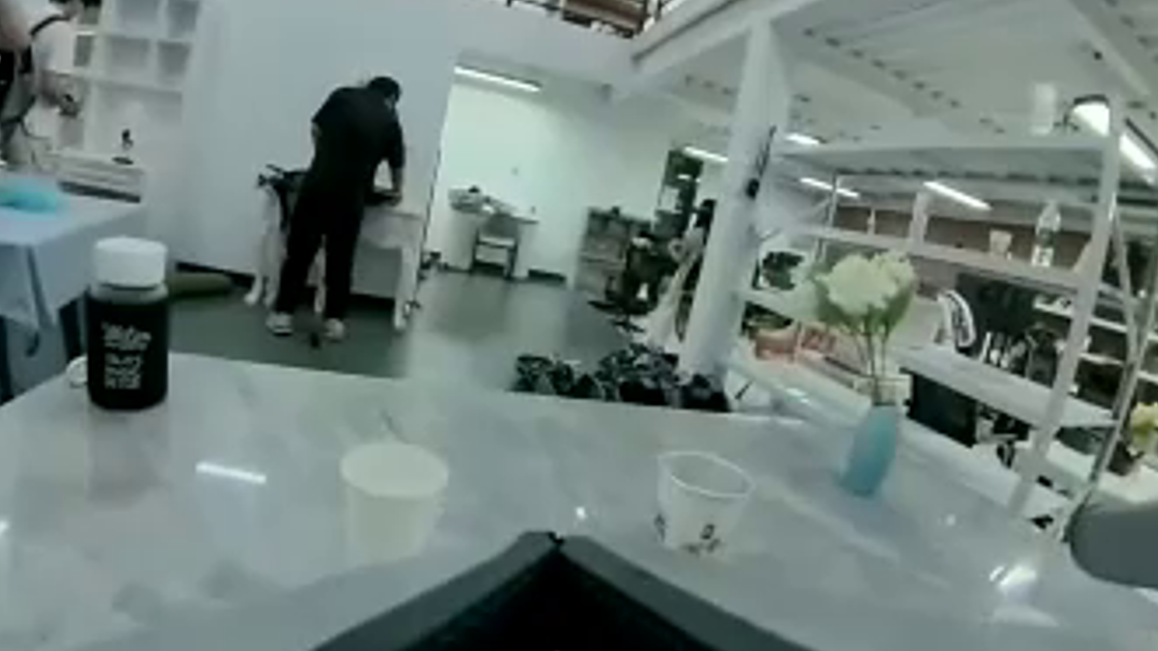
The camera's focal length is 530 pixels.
Input: What is the Euclidean distance between the plain cream cup located at (390,498) and the printed white cup located at (704,502) in millimetres?
Output: 225 mm
Input: Between the plain cream cup located at (390,498) and the white lid, which is further from where the shot was taken?
Output: the white lid
